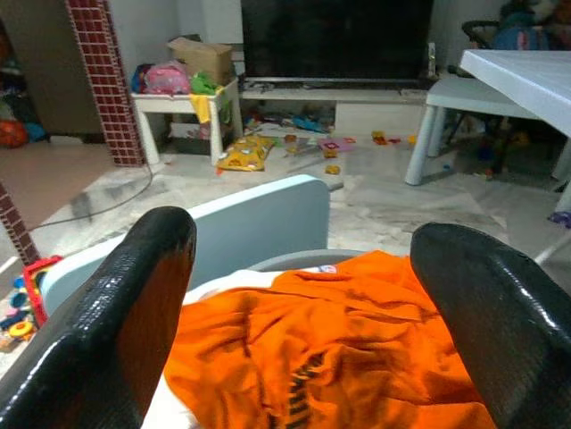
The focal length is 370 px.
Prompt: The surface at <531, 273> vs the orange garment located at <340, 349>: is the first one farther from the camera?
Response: No.

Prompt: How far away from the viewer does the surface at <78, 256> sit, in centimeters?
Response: 37.3 cm.

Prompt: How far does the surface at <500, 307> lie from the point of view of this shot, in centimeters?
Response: 6.8 cm.

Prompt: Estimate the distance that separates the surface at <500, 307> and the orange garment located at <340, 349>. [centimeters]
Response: 22.5 cm.

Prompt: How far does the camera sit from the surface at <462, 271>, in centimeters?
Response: 8.1 cm.

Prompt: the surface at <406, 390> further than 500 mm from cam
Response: No.

